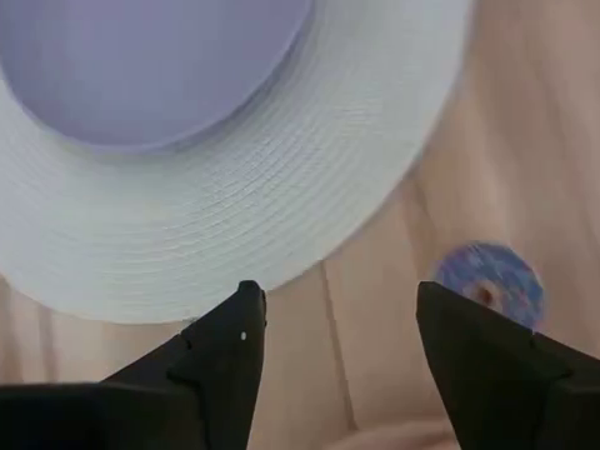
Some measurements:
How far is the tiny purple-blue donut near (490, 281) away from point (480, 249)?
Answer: Best guess: 1.4cm.
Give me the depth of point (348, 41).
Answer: The camera is 21.2cm from point (348, 41).
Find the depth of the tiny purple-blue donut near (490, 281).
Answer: Roughly 17.1cm.
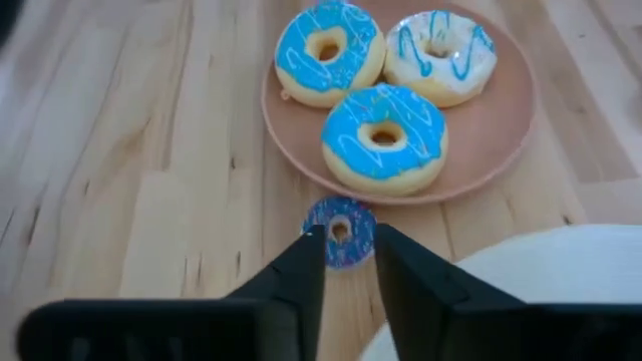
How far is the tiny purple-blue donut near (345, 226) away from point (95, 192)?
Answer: Best guess: 19.5cm.
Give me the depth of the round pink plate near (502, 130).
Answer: The camera is 23.4cm from the round pink plate near (502, 130).
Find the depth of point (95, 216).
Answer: Roughly 23.8cm.
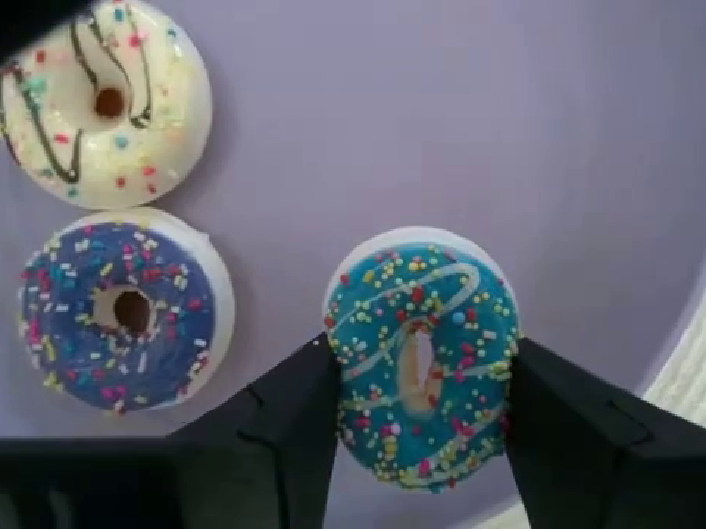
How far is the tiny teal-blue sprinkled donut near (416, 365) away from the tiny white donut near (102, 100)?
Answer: Best guess: 9.0cm.
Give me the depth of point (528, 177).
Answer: The camera is 12.0cm from point (528, 177).
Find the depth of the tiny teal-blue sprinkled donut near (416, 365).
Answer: Roughly 9.4cm.
